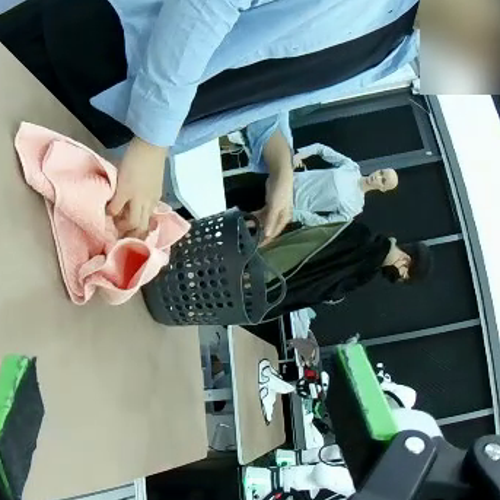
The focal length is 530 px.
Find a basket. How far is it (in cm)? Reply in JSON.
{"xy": [212, 280], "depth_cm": 94.5}
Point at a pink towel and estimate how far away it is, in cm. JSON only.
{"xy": [76, 181], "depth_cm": 75.2}
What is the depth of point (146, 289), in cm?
100.9
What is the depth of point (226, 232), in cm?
95.7
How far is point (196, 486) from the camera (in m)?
1.987
